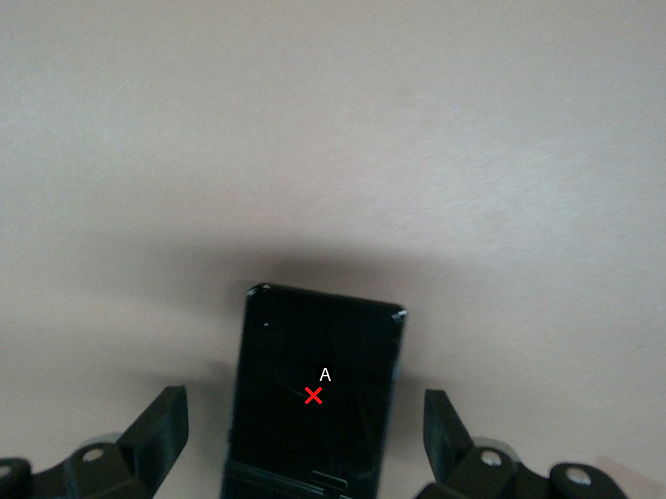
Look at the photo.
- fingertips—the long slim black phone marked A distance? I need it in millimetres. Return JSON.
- {"value_mm": 16}
